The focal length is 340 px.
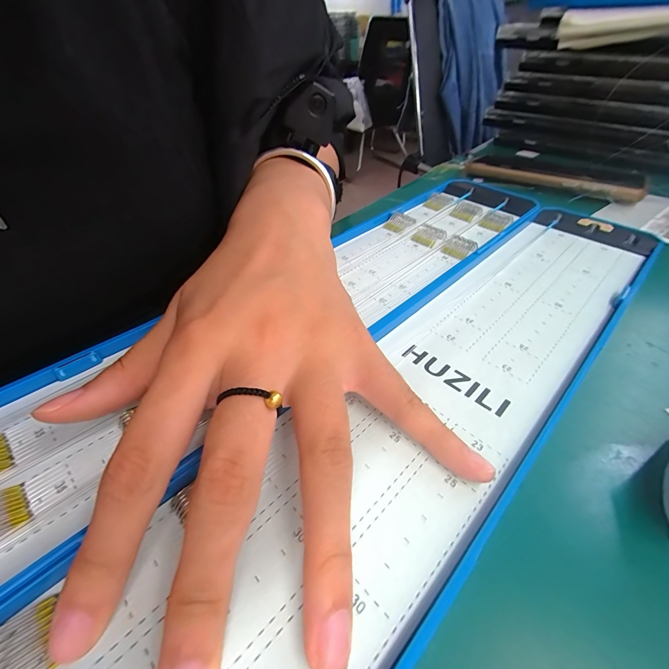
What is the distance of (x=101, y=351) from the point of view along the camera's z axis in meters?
0.164

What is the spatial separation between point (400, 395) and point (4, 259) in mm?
188

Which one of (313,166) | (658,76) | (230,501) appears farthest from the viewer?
(658,76)

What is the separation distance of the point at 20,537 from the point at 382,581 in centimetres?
11.6

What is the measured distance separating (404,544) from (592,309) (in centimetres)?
17.9

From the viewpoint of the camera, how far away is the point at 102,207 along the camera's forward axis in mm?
166

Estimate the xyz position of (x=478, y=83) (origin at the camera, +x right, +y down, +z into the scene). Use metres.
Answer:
(0.314, -0.547, 0.731)

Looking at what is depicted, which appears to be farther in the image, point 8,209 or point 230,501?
point 8,209

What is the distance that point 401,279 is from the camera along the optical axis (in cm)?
22.0

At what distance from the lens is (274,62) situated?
184mm

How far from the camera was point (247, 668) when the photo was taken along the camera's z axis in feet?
0.286

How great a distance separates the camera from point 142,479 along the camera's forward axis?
9.5 centimetres

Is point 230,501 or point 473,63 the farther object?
point 473,63

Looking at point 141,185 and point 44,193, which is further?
point 141,185

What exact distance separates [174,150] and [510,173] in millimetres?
335

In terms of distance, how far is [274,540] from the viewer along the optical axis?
10.9 centimetres

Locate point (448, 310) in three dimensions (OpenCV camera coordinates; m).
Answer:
(0.067, -0.014, 0.197)

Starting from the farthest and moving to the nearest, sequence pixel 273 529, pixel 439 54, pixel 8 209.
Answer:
pixel 439 54 > pixel 8 209 > pixel 273 529

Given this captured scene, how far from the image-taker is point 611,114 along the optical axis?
1.343 ft

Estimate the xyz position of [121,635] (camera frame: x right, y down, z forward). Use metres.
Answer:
(-0.058, 0.082, 0.092)

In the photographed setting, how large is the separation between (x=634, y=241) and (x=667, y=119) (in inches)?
10.15

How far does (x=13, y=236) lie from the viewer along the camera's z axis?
150 millimetres

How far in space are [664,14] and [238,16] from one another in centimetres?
49.1
